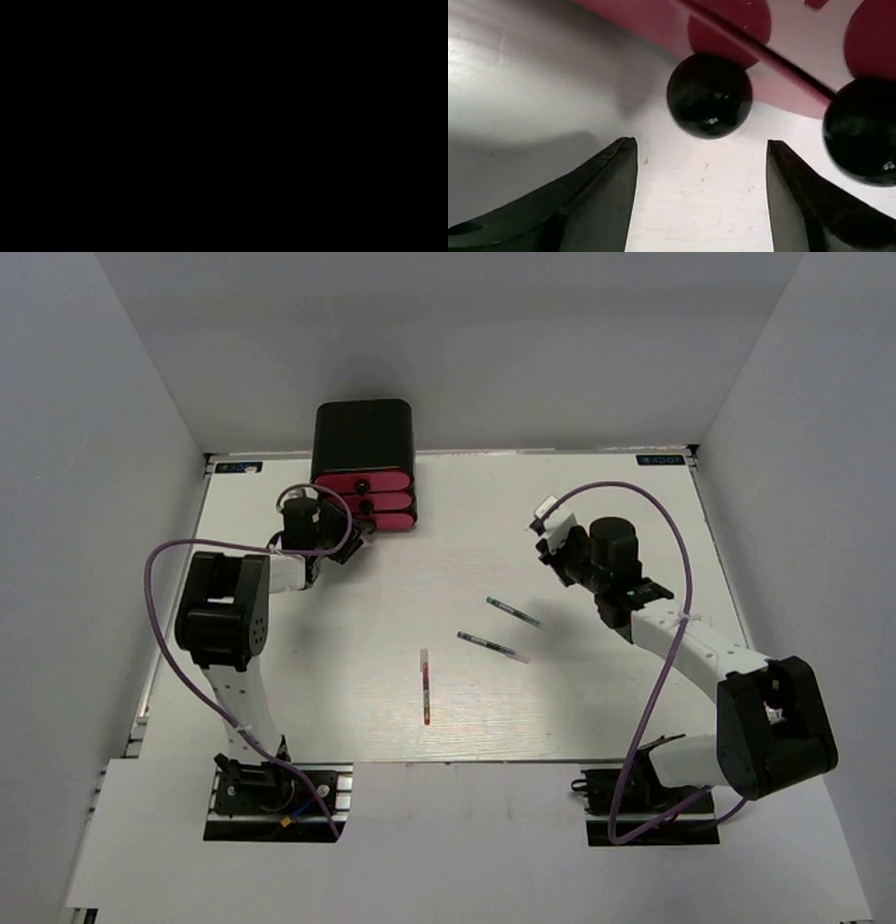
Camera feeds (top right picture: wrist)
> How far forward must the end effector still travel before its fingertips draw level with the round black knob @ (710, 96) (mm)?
11 mm
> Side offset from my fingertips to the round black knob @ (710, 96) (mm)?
right by 3 mm
